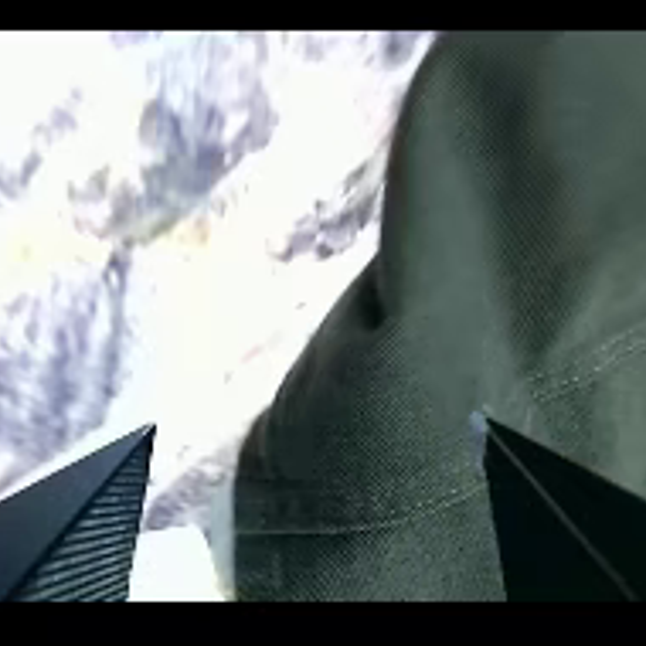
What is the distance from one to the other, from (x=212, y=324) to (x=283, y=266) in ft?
0.094

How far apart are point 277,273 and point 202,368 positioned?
0.124 ft

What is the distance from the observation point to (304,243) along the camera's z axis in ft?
0.839

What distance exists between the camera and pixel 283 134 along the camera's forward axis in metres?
0.243

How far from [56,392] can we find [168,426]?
0.036m

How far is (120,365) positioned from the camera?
0.805 ft

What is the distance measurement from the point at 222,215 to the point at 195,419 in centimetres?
6.5

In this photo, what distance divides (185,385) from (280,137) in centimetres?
8.1

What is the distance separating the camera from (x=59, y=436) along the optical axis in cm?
24.5

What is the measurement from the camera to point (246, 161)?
241 millimetres

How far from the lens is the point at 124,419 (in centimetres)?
25.0

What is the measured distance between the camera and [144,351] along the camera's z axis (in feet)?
0.809

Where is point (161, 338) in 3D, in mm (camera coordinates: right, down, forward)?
(-49, 5, 247)

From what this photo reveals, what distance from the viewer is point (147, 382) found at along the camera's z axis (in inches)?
9.82

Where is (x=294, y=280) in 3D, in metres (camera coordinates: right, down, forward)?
(-0.009, -0.013, 0.258)

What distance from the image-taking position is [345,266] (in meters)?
0.263

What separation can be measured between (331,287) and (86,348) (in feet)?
0.259

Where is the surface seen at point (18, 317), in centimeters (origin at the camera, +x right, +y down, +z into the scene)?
(-8.8, -0.1, 23.2)
